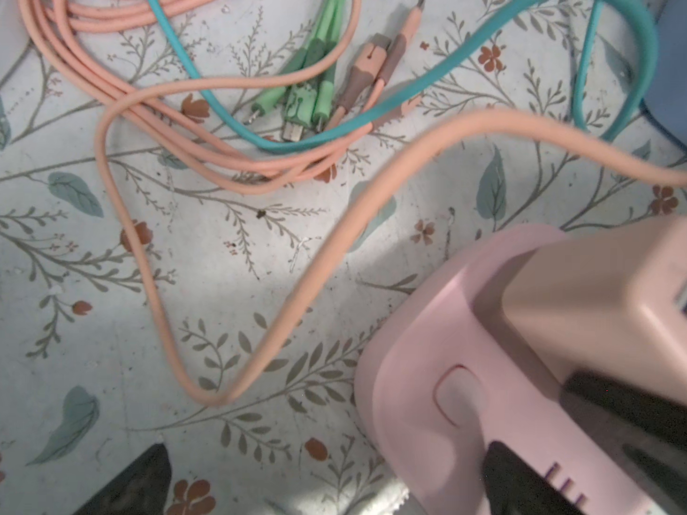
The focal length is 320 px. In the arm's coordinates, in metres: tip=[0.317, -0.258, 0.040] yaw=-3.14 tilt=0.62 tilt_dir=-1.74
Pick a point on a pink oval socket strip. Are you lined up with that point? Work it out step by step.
Pink oval socket strip: at (445, 395)
Where the gripper would land, going straight down: (313, 433)
Error right in the picture: about 0.039 m
Error up in the picture: about 0.017 m
Picture right, in the arm's axes = (cos(yaw), sin(yaw)) = (cos(-3.14), sin(-3.14)) = (-1.000, -0.002)
Picture up, in the arm's axes = (-sin(yaw), cos(yaw)) = (0.002, -1.000)
Move = error right * picture right + error up * picture up = 0.039 * (-1.000, -0.002) + 0.017 * (0.002, -1.000) = (-0.039, -0.017) m
New position = tip + move = (0.317, -0.258) + (-0.039, -0.017) = (0.278, -0.275) m
Distance to move = sqrt((-0.039)^2 + (-0.017)^2) = 0.043 m
Lined up (within 0.02 m)? 0.043 >= 0.02, so no
